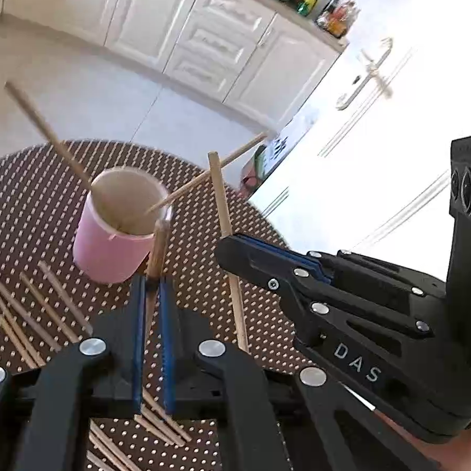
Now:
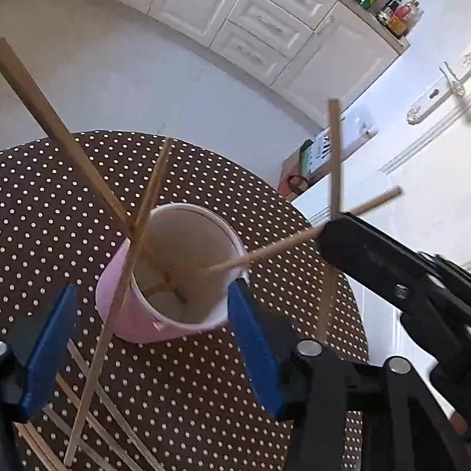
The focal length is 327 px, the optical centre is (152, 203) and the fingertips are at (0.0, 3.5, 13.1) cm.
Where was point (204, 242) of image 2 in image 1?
[141, 196]
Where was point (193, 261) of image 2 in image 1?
[136, 213]
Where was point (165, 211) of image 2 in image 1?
[110, 175]
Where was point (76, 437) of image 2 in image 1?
[54, 344]
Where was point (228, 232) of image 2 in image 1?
[153, 186]
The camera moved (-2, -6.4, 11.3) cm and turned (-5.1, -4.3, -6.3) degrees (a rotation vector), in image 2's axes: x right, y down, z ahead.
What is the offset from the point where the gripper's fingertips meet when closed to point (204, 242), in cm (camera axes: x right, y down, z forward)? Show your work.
Match in image 1: (141, 196)
Lens distortion: small
Corrected for the turn = (141, 196) rotated by (5.1, 4.3, 6.3) degrees = (168, 167)
Parallax in y = 167 - 242 = -75 px
Pixels from centre = 167 - 203 = -36 px
Depth = (focal length * move down - pixels from centre * move ahead) / parallax = (327 * (-6.4) - (-36) * 11.3) / (-75) = (-2092.8 - (-406.8)) / (-75) = -1686 / (-75) = 22.5 cm
Right of the camera = (x - centre x) * depth / focal length = (204 - 152) * 22.5 / 327 = 3.6 cm
Down from the camera = (y - centre y) * depth / focal length = (242 - 203) * 22.5 / 327 = 2.7 cm
From the fingertips = (right, down, depth) - fingertips = (3.6, 2.7, 22.5) - (0.0, 3.5, 13.1) = (3.6, -0.8, 9.4) cm
Would closing now pinch that exact spot? no
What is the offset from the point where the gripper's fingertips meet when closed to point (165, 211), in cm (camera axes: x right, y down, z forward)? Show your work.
Match in image 1: (110, 175)
Lens distortion: small
Corrected for the turn = (110, 175) rotated by (5.1, 4.3, 6.3) degrees = (139, 143)
Parallax in y = 143 - 211 = -68 px
Pixels from centre = 143 - 203 = -60 px
Depth = (focal length * move down - pixels from centre * move ahead) / parallax = (327 * (-6.4) - (-60) * 11.3) / (-68) = (-2092.8 - (-678)) / (-68) = -1414.8 / (-68) = 20.8 cm
Right of the camera = (x - centre x) * depth / focal length = (165 - 152) * 20.8 / 327 = 0.8 cm
Down from the camera = (y - centre y) * depth / focal length = (211 - 203) * 20.8 / 327 = 0.5 cm
From the fingertips = (right, down, depth) - fingertips = (0.8, 0.5, 20.8) - (0.0, 3.5, 13.1) = (0.8, -3.0, 7.7) cm
Would closing now pinch that exact spot? no
